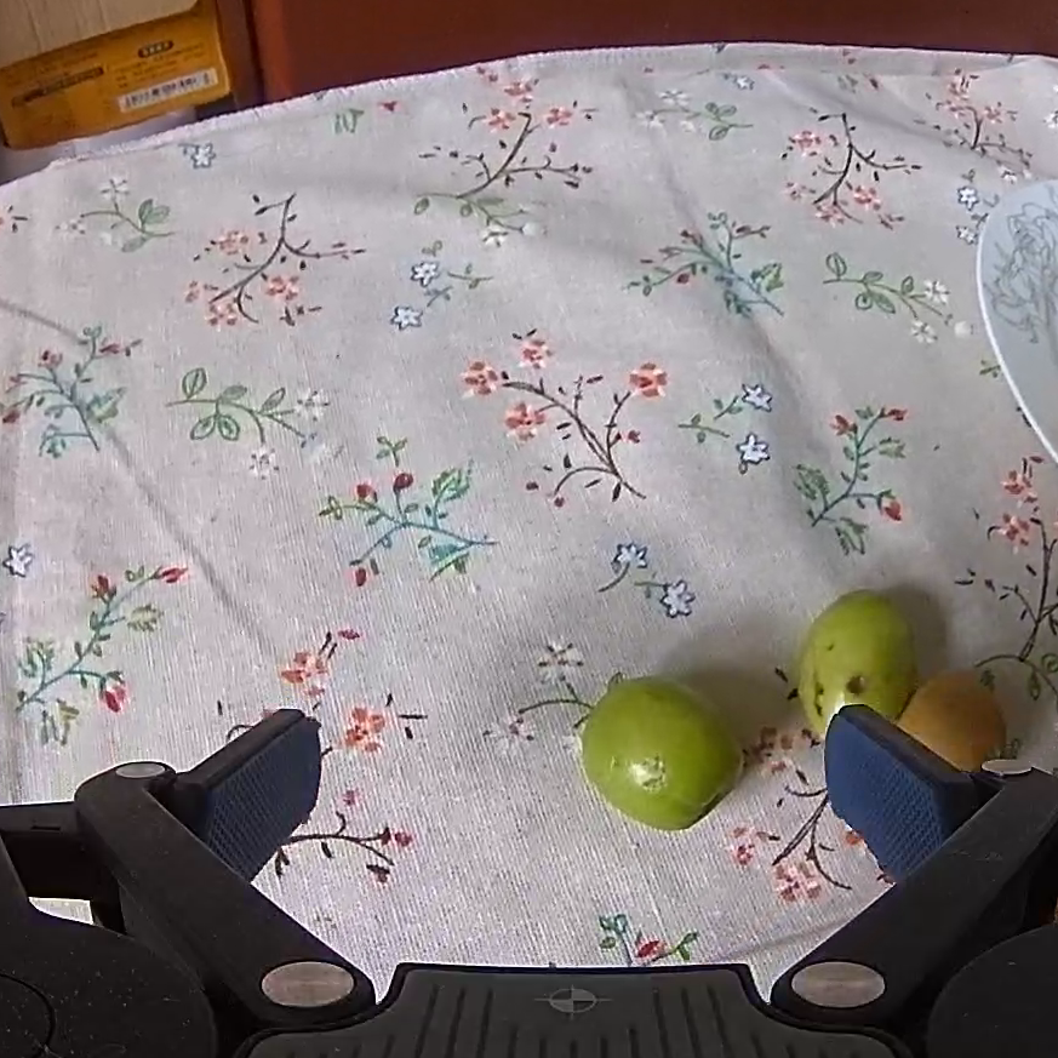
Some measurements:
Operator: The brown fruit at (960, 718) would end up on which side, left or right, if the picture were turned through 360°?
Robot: right
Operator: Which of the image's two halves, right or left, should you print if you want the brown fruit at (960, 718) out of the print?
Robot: left
